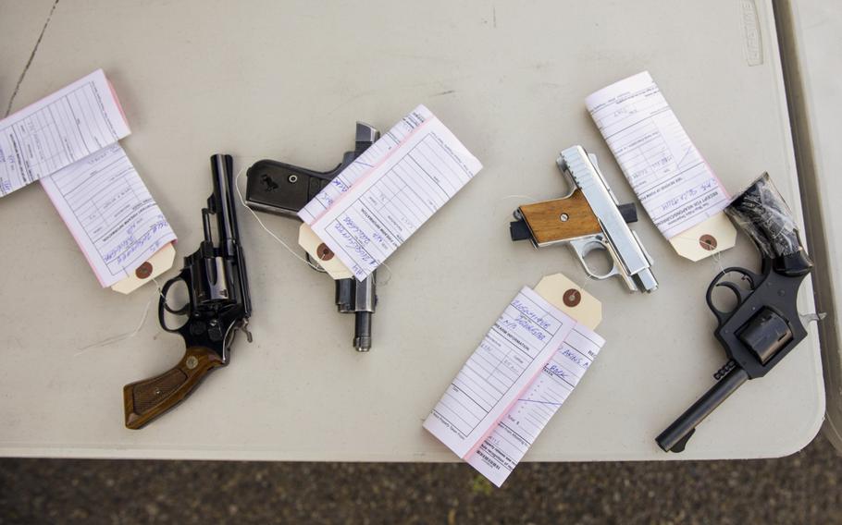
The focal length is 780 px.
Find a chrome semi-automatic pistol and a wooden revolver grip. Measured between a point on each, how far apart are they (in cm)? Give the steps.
Chrome semi-automatic pistol: at (588, 222), depth ~ 59.0 cm
Wooden revolver grip: at (167, 386), depth ~ 58.9 cm
Gap across the image ~ 34.4 cm
Depth gap = 59.0 - 58.9 = 0.1 cm
Total distance = sqrt(gap across the image**2 + depth gap**2) = sqrt(34.4**2 + 0.1**2) = 34.4 cm
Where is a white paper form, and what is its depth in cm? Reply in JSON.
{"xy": [390, 192], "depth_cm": 60.3}
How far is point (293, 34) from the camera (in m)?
0.65
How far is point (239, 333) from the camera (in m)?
0.61
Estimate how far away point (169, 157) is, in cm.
63.8
